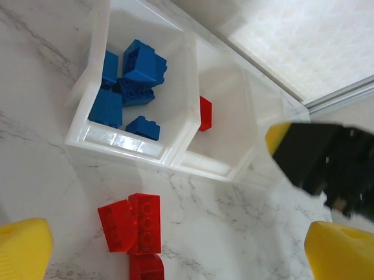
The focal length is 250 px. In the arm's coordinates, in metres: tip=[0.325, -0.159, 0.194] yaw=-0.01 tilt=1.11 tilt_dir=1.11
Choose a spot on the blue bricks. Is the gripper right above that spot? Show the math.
Blue bricks: pixel (127, 82)
Where the gripper would land: (42, 250)
Error right in the image ≈ 0.050 m
Error up in the image ≈ 0.196 m
Image right, in the arm's axes = (cos(yaw), sin(yaw)) = (cos(-0.01), sin(-0.01)) = (1.000, -0.010)
Image up, in the arm's axes = (-sin(yaw), cos(yaw)) = (0.010, 1.000)
Move = error right × image right + error up × image up = 0.050 × (1.000, -0.010) + 0.196 × (0.010, 1.000) = (0.052, 0.196) m
Target = tip + move = (0.325, -0.159) + (0.052, 0.196) = (0.377, 0.037) m
Distance to move = √(0.052² + 0.196²) = 0.203 m
Lined up (within 0.02 m)? 0.203 ≥ 0.02, so no
